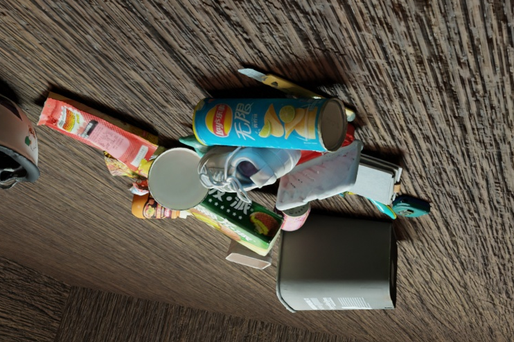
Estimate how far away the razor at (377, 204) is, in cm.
113.9
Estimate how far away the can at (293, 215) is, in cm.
123.2
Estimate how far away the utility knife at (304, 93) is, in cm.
85.1
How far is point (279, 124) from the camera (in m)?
0.83
